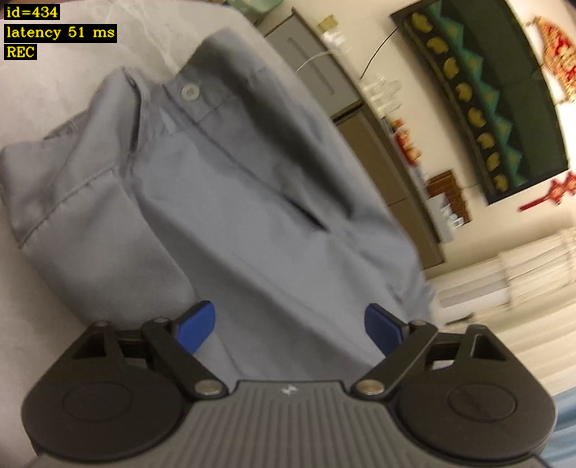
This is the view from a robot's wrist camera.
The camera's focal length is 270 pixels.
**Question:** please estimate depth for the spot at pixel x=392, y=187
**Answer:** ~1.51 m

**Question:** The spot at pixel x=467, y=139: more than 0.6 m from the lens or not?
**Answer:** yes

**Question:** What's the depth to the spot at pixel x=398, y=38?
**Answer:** ~1.28 m

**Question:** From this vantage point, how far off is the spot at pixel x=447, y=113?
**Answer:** ~1.44 m

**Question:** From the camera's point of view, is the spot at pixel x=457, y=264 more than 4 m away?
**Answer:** no

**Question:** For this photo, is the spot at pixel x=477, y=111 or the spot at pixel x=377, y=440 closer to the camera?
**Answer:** the spot at pixel x=377, y=440

